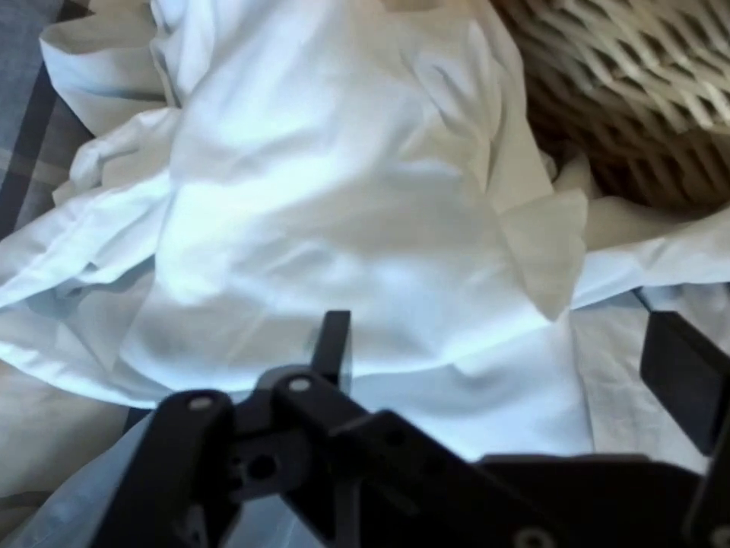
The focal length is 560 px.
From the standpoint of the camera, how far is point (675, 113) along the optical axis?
239 mm

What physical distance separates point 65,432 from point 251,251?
0.487ft

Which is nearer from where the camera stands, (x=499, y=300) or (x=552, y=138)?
(x=499, y=300)

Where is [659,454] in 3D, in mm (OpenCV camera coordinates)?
(136, 83, 251)

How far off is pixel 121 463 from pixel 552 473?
22.2cm

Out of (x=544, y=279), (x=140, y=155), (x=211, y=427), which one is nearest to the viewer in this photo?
(x=211, y=427)

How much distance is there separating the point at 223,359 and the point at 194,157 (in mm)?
74

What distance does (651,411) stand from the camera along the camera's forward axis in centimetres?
25.2

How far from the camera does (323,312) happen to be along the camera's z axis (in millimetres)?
191

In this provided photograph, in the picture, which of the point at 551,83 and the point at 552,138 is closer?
the point at 551,83

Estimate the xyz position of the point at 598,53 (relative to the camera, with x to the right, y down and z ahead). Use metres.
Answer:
(0.101, -0.095, 0.237)

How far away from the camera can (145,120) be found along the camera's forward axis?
0.227m

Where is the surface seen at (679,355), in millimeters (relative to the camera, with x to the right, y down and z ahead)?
(80, 21, 138)

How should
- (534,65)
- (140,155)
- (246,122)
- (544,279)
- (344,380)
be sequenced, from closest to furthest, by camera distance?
(344,380)
(544,279)
(246,122)
(140,155)
(534,65)

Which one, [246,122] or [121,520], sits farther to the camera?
[246,122]

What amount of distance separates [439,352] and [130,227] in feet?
0.428

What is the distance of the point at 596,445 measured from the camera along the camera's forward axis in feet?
0.787

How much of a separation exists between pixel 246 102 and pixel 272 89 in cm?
1.1

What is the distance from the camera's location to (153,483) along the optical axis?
9.0 cm

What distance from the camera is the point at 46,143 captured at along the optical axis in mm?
267

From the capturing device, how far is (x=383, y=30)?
0.183 meters

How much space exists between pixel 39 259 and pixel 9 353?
39 millimetres

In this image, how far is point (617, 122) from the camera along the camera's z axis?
0.268 m
